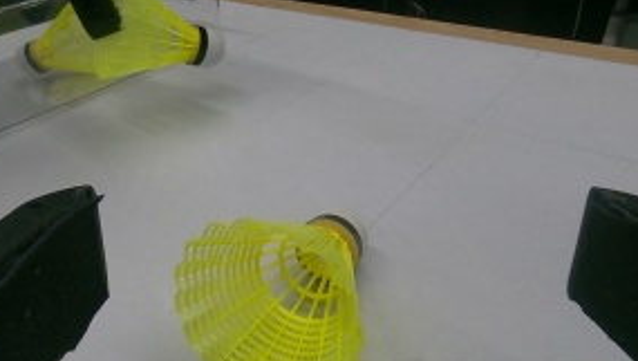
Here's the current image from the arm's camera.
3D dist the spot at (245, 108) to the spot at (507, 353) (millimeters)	232
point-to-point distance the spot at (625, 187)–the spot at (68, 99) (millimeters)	362
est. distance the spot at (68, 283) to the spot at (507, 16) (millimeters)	1640
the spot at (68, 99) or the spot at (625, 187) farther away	spot at (68, 99)
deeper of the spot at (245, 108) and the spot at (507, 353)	spot at (245, 108)
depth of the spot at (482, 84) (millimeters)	362
